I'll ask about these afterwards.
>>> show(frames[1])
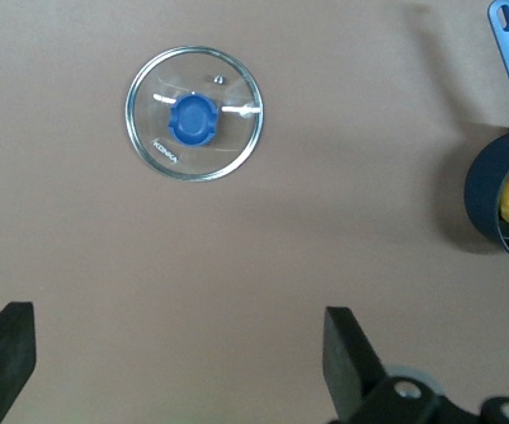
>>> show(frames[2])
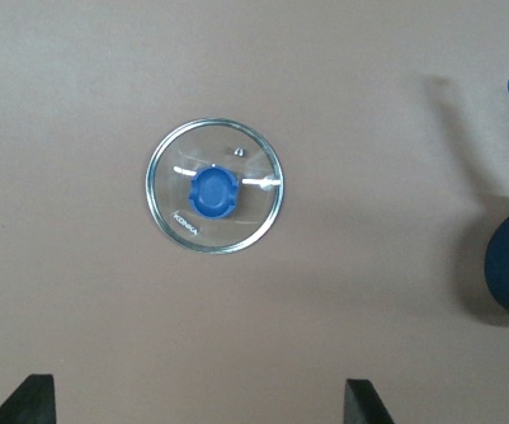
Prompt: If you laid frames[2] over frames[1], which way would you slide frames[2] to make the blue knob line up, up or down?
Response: up

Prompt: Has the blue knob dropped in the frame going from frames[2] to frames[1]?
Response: no

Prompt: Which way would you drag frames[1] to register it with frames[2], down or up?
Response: down

